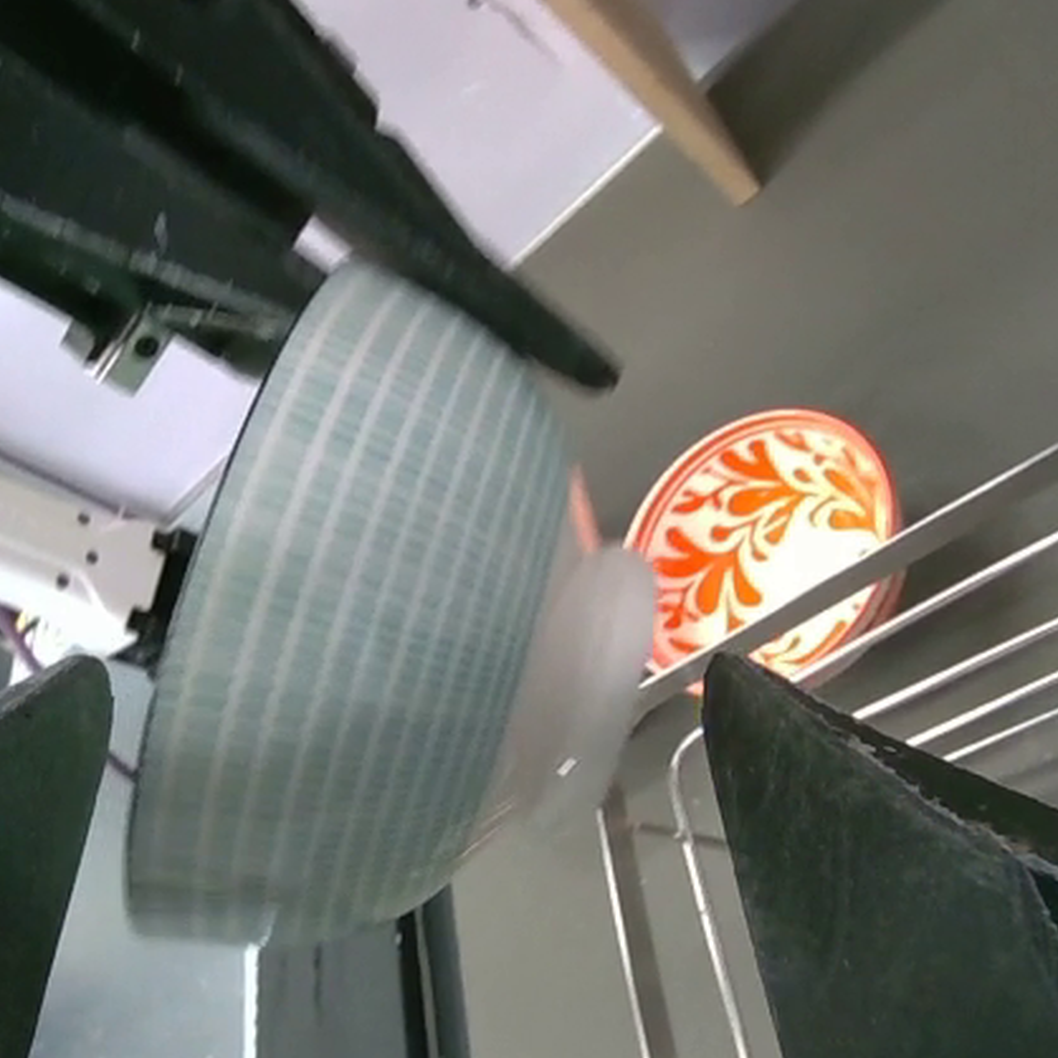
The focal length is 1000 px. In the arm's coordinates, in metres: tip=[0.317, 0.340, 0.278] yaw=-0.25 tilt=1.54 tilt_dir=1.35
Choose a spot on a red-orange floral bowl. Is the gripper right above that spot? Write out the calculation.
Red-orange floral bowl: at (768, 532)
Spot straight below the gripper: (1014, 974)
Error right in the picture ≈ -0.033 m
Error up in the picture ≈ 0.176 m
Picture right, in the arm's axes = (cos(yaw), sin(yaw)) = (cos(-0.25), sin(-0.25)) = (0.969, -0.247)
Picture up, in the arm's axes = (-sin(yaw), cos(yaw)) = (0.247, 0.969)
Move = error right × picture right + error up × picture up = -0.033 × (0.969, -0.247) + 0.176 × (0.247, 0.969) = (0.011, 0.179) m
Goal = tip + move = (0.317, 0.340) + (0.011, 0.179) = (0.328, 0.519) m
Length of the move = √(0.011² + 0.179²) = 0.179 m
Lined up (within 0.02 m)? 0.179 ≥ 0.02, so no
